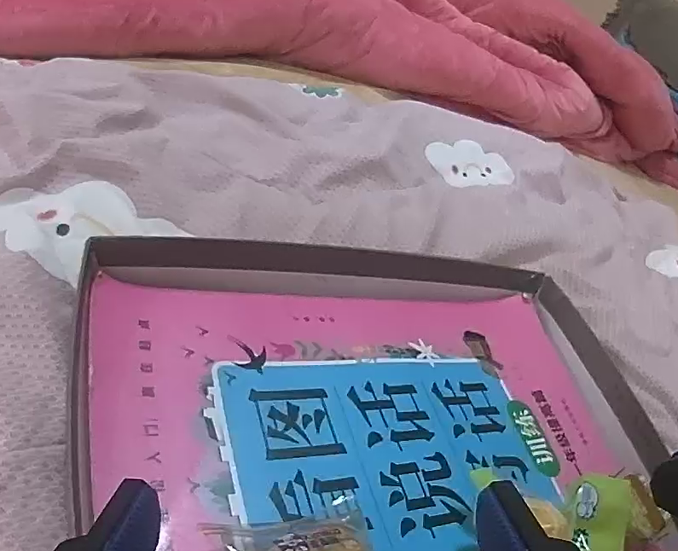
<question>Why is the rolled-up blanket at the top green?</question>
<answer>The blanket at the top is pinkish red, not green.</answer>
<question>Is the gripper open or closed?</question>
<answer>Open</answer>
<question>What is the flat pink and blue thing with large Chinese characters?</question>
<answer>A Chinese workbook</answer>
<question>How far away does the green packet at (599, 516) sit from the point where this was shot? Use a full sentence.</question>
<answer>In camera coordinates, the green packet at (599, 516) has a depth of 213 mm.</answer>
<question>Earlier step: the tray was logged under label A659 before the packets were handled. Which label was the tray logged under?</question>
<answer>The tray was logged under label A659.</answer>
